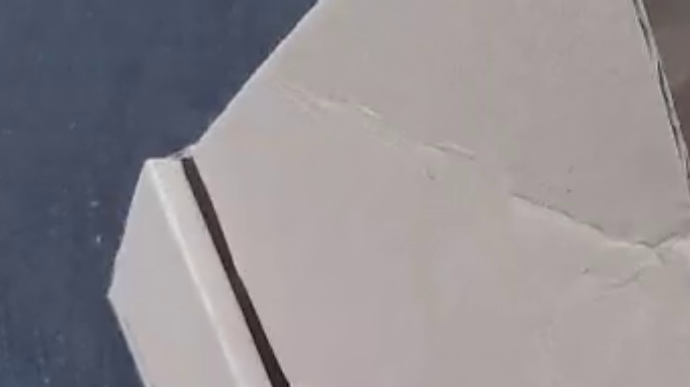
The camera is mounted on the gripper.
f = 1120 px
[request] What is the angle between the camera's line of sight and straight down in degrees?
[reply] 30°
